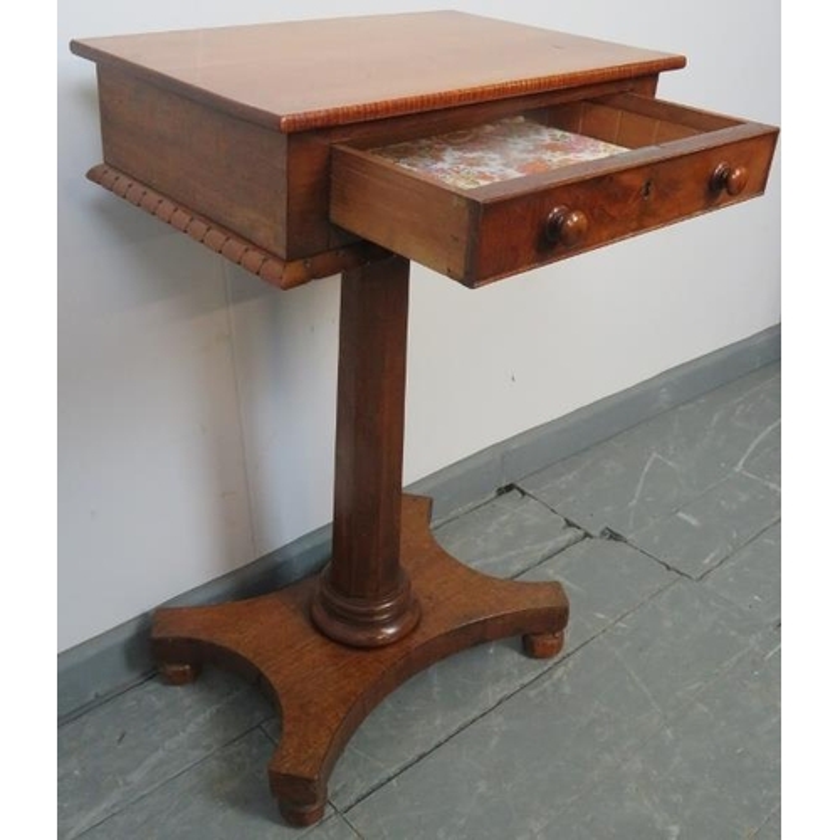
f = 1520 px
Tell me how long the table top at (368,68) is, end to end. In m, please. Approximately 0.56 m.
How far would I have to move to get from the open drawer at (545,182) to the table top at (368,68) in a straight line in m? 0.27 m
